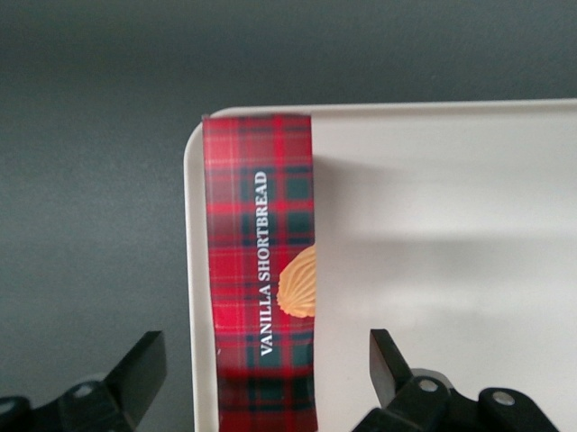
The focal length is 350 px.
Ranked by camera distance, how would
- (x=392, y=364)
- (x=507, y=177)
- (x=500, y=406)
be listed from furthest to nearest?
(x=507, y=177)
(x=392, y=364)
(x=500, y=406)

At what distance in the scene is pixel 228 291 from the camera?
12.7 centimetres

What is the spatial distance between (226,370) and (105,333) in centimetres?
14.8

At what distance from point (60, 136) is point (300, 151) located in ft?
0.623

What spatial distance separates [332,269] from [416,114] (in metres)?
0.115

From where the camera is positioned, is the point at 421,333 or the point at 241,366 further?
the point at 421,333

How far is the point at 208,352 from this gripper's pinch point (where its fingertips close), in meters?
0.085

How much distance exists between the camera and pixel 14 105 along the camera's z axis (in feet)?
0.751

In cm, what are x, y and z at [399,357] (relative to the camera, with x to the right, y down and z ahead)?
(3.8, 4.7, 12.0)

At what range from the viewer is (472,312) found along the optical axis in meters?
0.230

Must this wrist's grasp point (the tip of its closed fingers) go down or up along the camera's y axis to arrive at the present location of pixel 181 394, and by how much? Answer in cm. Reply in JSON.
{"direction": "down", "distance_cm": 6.6}

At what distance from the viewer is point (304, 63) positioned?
228 millimetres

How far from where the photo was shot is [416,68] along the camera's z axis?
22.8 cm

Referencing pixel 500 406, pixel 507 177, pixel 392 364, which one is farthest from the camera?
pixel 507 177

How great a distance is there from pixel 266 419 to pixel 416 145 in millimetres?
182

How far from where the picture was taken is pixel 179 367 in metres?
0.235

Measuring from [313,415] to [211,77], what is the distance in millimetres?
203

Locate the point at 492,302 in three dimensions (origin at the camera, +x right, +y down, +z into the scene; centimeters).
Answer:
(13.3, 5.4, 23.0)

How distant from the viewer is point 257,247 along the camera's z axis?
126 mm

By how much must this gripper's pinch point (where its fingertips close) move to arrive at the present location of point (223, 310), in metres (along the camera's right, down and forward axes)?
(-0.013, -0.019, -0.036)

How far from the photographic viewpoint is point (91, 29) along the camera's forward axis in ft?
0.747

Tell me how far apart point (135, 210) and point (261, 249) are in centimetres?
14.1

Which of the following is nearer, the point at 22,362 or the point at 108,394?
the point at 108,394

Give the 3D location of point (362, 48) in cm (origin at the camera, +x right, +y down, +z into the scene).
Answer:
(4.7, -11.3, 22.8)

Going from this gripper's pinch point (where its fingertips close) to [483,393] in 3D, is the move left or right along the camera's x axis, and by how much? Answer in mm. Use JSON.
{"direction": "right", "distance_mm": 66}

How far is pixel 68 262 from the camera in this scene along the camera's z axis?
0.232m

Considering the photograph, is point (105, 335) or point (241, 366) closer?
point (241, 366)
